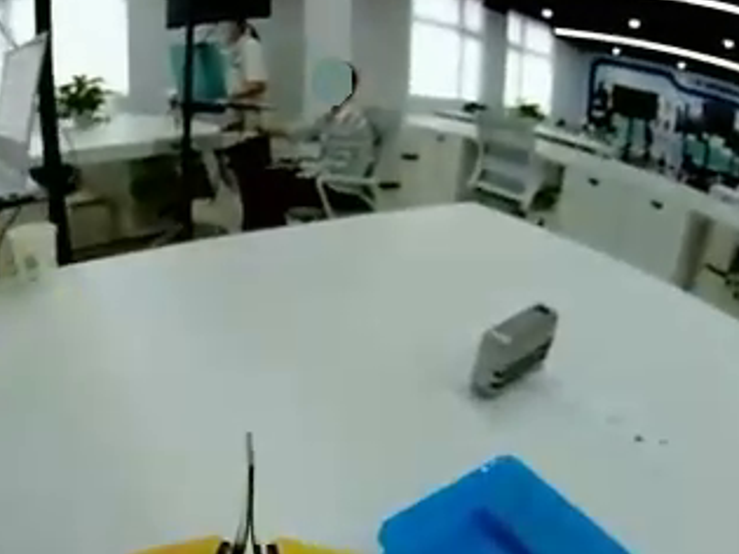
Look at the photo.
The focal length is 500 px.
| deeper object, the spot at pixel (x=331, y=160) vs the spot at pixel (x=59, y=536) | The spot at pixel (x=331, y=160). |
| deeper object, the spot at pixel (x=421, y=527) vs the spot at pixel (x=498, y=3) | The spot at pixel (x=498, y=3). |
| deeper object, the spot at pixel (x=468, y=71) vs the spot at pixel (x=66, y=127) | The spot at pixel (x=468, y=71). |
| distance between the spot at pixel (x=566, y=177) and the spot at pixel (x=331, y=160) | 1.33 meters. |
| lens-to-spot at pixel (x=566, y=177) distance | 2.61 meters. |
